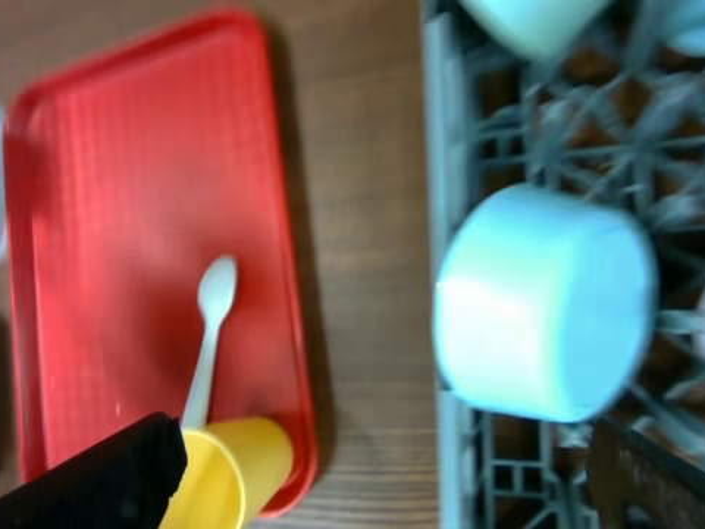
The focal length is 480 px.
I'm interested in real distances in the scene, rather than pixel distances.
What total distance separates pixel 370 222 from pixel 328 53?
14.3 centimetres

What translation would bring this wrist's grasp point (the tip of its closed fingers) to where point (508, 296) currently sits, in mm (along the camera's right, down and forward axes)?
(59, -22, 98)

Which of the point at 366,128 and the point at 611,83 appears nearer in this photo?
the point at 611,83

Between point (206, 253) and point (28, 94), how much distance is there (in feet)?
0.854

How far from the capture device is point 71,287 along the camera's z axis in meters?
0.459

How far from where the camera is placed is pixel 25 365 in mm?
463

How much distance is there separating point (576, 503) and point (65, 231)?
482 mm

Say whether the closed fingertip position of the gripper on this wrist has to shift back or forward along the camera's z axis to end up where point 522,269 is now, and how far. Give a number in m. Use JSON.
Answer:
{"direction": "forward", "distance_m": 0.098}

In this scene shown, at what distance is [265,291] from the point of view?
38.2 cm

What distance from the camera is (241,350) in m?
0.386

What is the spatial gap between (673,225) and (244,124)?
1.060 feet

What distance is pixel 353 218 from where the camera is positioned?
14.25 inches

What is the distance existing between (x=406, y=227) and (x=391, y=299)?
0.053m

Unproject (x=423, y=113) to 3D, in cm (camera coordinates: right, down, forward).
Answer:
(5.3, -11.1, 34.7)

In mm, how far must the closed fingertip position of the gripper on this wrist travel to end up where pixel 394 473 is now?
269

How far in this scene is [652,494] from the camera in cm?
7.0

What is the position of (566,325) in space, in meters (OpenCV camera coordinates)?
(0.085, 0.024, 0.184)

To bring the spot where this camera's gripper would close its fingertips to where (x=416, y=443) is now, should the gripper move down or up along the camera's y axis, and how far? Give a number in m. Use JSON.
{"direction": "down", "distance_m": 0.091}

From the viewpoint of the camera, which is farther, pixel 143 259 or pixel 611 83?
pixel 143 259

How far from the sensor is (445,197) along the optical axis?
23.6 cm

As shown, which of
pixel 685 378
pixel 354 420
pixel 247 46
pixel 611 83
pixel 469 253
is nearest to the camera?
pixel 469 253

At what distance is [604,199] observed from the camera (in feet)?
0.943

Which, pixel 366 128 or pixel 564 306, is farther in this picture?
pixel 366 128

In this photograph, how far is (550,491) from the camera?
290 mm

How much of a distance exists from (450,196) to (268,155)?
0.661 ft

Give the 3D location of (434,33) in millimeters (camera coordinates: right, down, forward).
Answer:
(42, -119, 241)

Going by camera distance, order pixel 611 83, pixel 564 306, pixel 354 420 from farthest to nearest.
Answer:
pixel 354 420 → pixel 611 83 → pixel 564 306
